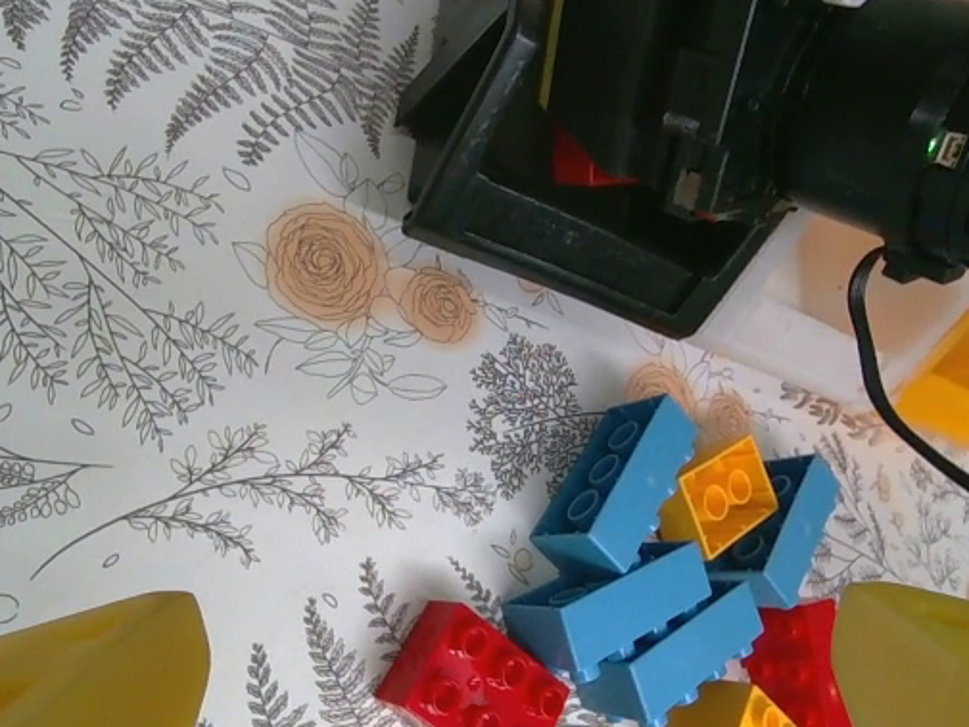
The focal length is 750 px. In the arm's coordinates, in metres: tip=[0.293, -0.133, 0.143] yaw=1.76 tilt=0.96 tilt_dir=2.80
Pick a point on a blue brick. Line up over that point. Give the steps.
Blue brick: at (591, 530)
Where the gripper would land: (228, 613)
Offset right in the picture: about 0.098 m
Offset up in the picture: about 0.024 m
Picture right, in the arm's axes = (cos(yaw), sin(yaw)) = (cos(1.76), sin(1.76)) = (-0.188, 0.982)
Picture up, in the arm's axes = (-sin(yaw), cos(yaw)) = (-0.982, -0.188)
Move = offset right * picture right + offset up * picture up = 0.098 * (-0.188, 0.982) + 0.024 * (-0.982, -0.188) = (-0.042, 0.092) m
Target = tip + move = (0.293, -0.133) + (-0.042, 0.092) = (0.251, -0.041) m
Length of the move = sqrt((-0.042)^2 + 0.092^2) = 0.101 m
Lined up already (within 0.02 m)? 0.101 >= 0.02, so no
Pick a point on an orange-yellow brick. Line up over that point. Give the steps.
Orange-yellow brick: at (724, 499)
Where the gripper would land: (228, 613)
Offset right in the picture: about 0.172 m
Offset up in the picture: about 0.039 m
Picture right, in the arm's axes = (cos(yaw), sin(yaw)) = (cos(1.76), sin(1.76)) = (-0.188, 0.982)
Picture up, in the arm's axes = (-sin(yaw), cos(yaw)) = (-0.982, -0.188)
Move = offset right * picture right + offset up * picture up = 0.172 * (-0.188, 0.982) + 0.039 * (-0.982, -0.188) = (-0.071, 0.162) m
Target = tip + move = (0.293, -0.133) + (-0.071, 0.162) = (0.222, 0.029) m
Length of the move = sqrt((-0.071)^2 + 0.162^2) = 0.177 m
Lined up already (within 0.02 m)? 0.177 >= 0.02, so no
